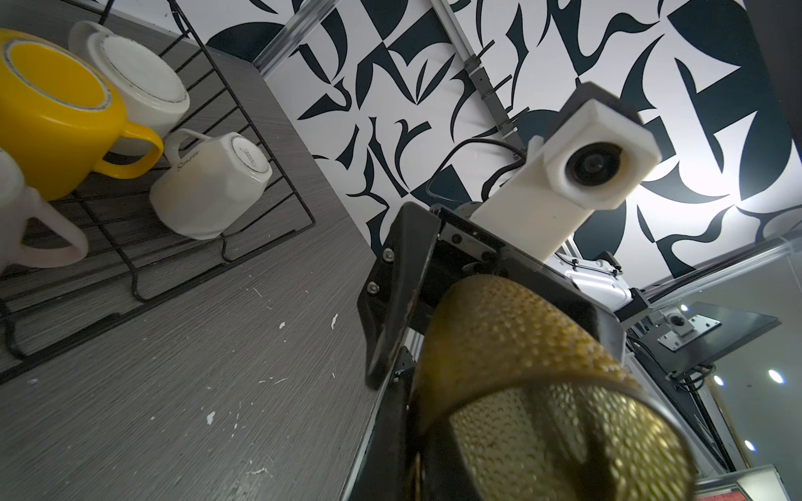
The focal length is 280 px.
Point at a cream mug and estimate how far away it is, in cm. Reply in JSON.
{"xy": [213, 183], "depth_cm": 29.4}
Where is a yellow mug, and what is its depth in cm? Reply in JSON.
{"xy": [87, 107], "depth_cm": 20.7}
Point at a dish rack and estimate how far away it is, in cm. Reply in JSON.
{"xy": [143, 265], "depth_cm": 29.8}
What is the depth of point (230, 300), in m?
0.362
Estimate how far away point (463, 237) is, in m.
0.162
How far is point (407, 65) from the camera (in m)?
0.695
